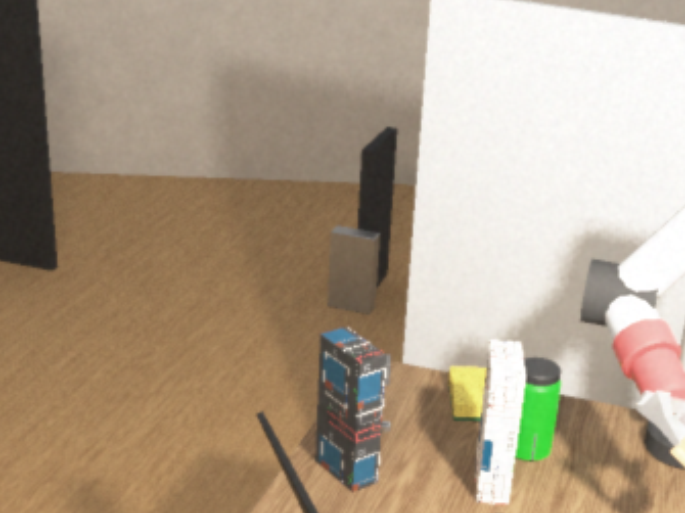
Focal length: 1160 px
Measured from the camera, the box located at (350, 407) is 1.42 meters away.
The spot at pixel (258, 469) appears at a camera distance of 2.93 meters.
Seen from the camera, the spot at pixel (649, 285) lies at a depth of 1.38 meters.
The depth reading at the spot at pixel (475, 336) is 2.07 meters.
